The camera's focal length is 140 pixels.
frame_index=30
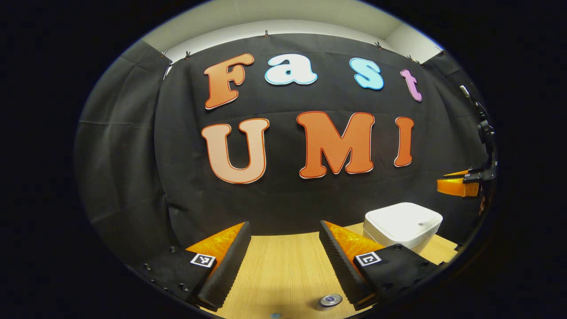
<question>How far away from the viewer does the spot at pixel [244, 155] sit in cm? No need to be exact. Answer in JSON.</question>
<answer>{"estimate_cm": 57}</answer>
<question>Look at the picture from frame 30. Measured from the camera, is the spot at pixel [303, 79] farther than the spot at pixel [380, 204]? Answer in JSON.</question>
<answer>{"estimate": false}</answer>
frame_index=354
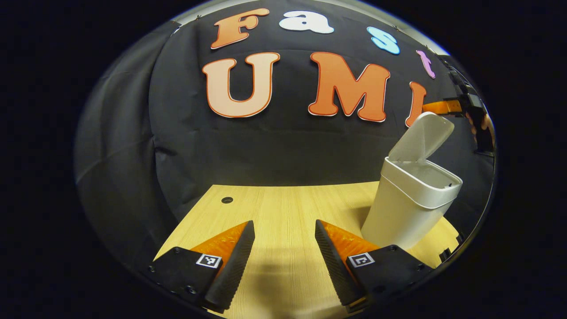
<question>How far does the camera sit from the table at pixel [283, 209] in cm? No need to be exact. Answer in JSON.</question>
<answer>{"estimate_cm": 56}</answer>
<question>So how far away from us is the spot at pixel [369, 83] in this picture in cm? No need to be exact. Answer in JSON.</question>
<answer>{"estimate_cm": 41}</answer>
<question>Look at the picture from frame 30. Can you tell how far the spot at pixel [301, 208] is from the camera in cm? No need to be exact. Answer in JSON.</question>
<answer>{"estimate_cm": 61}</answer>
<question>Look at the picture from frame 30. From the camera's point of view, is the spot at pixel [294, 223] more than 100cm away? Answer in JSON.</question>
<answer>{"estimate": false}</answer>
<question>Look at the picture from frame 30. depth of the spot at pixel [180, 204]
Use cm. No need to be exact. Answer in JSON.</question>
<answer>{"estimate_cm": 55}</answer>
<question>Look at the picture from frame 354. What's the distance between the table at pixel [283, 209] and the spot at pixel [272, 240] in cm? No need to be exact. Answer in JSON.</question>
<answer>{"estimate_cm": 17}</answer>
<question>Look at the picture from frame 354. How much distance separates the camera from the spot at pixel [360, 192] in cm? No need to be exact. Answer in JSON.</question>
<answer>{"estimate_cm": 62}</answer>
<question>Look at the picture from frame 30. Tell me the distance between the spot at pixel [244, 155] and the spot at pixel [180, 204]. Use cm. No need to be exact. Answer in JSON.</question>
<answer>{"estimate_cm": 45}</answer>
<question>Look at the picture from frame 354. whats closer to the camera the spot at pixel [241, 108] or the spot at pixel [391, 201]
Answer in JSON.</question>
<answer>{"estimate": "spot at pixel [391, 201]"}</answer>
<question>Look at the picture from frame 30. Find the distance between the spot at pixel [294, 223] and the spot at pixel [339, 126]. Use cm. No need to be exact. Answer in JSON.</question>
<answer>{"estimate_cm": 54}</answer>
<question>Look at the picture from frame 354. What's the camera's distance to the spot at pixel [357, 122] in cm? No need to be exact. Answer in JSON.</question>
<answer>{"estimate_cm": 50}</answer>
